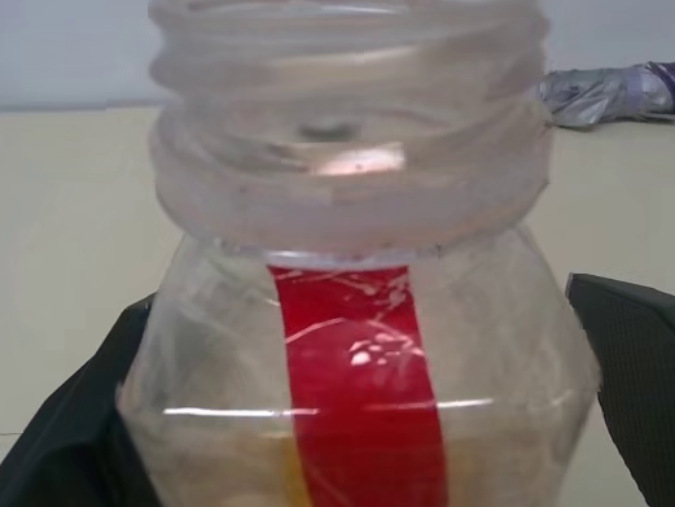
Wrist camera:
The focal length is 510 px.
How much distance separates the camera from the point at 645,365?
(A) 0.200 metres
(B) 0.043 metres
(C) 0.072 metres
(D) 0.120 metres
C
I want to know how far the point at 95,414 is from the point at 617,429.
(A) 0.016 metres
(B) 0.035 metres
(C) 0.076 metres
C
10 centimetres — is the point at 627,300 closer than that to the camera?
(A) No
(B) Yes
B
